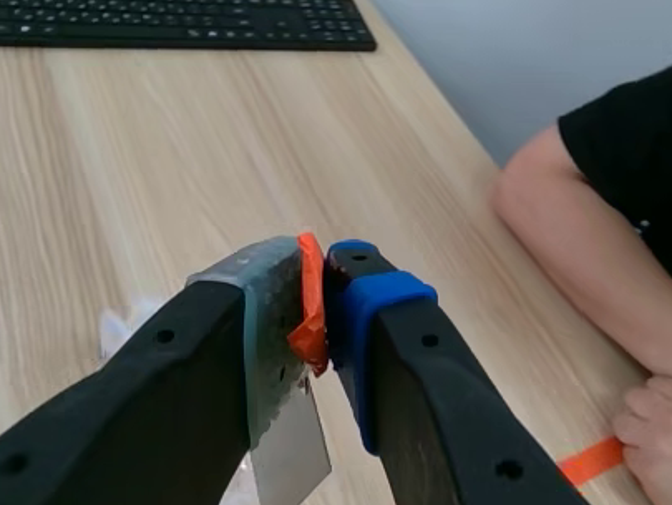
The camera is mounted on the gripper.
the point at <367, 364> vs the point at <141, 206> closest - the point at <367, 364>
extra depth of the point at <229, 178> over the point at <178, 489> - 18 in
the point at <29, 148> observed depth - 20 in
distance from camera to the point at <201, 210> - 21 in
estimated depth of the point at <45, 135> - 21 in
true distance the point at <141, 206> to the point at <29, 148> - 4 in
